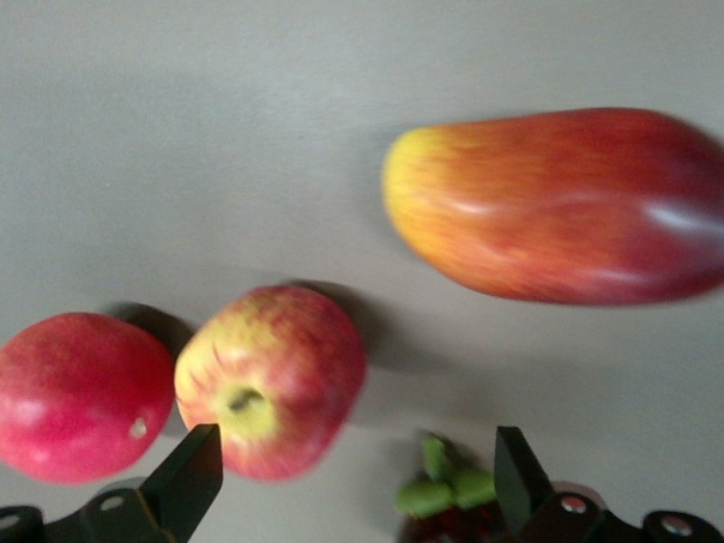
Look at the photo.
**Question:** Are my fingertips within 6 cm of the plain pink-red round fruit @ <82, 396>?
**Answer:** No.

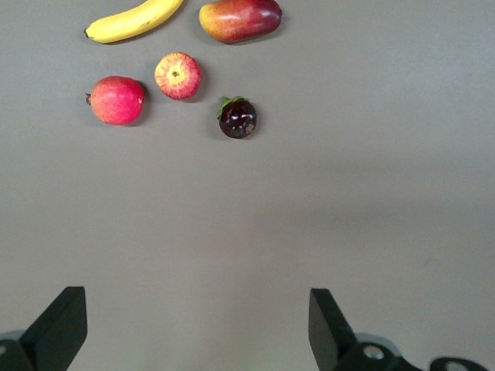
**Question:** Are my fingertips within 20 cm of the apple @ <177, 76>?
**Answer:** No.

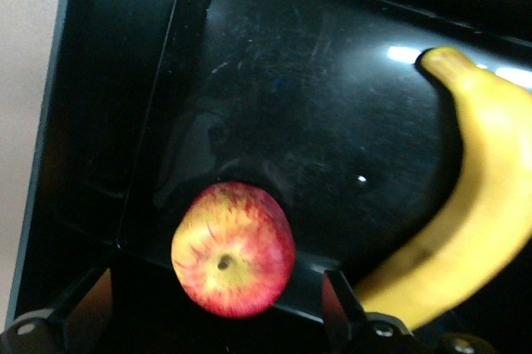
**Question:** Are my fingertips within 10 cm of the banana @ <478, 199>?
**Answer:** No.

